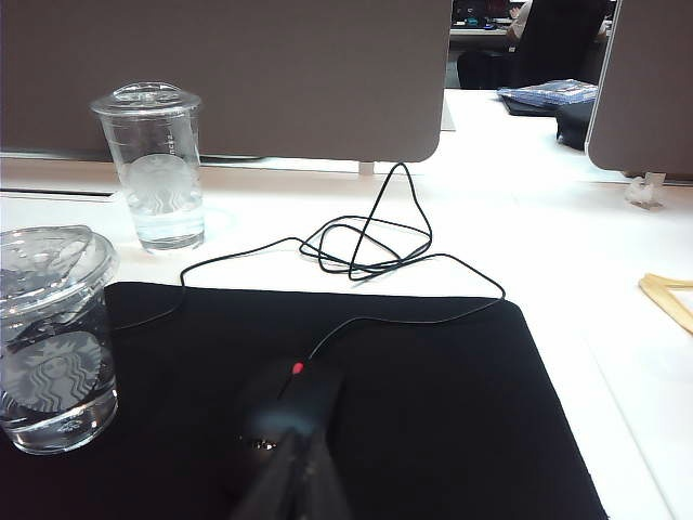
Question: What is the projected distance from the fingertips to the taller cup @ (147, 118) along the approach direction? Tell me briefly.
Answer: The approach depth from the fingertips to the taller cup @ (147, 118) is about 14.2 inches.

Question: L/R offset to the taller cup @ (147, 118) from the tips? Tell me briefly.
Answer: The side-to-side move that centers the gripper on the taller cup @ (147, 118) is 6.9 inches left.

